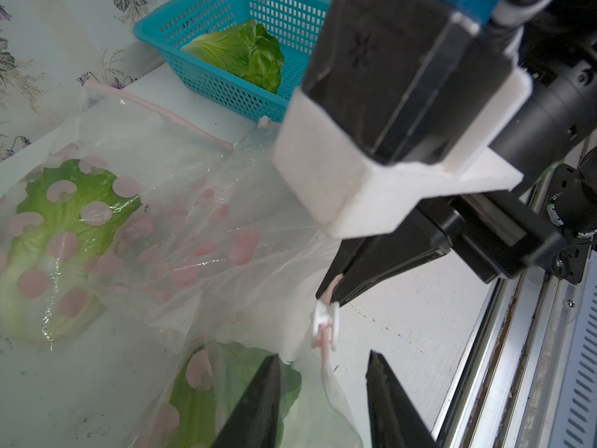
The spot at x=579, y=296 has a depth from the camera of 0.338 metres.
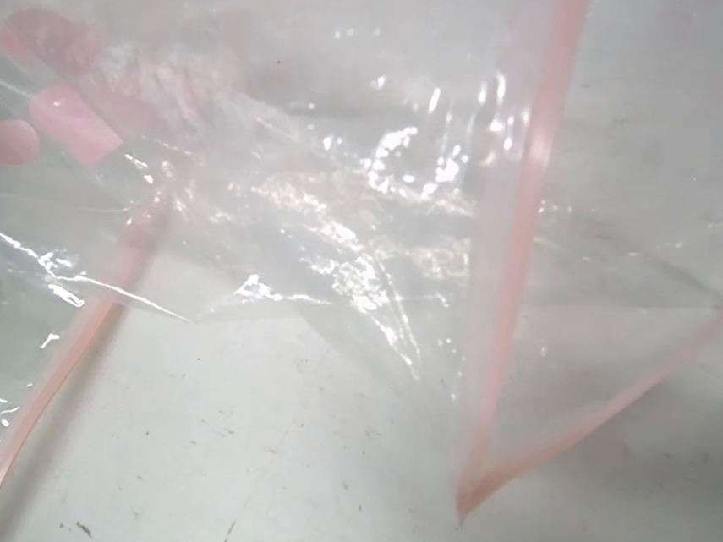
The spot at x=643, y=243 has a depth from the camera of 0.148 metres.
